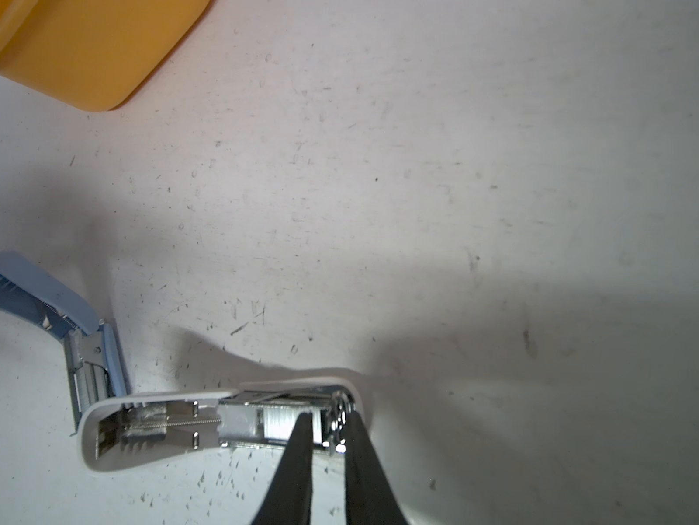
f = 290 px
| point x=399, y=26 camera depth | 0.13 metres. |
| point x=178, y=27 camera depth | 0.16 metres. |
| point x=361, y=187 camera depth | 0.13 metres. |
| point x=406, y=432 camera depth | 0.12 metres. |
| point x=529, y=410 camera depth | 0.10 metres. |
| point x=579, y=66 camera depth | 0.11 metres. |
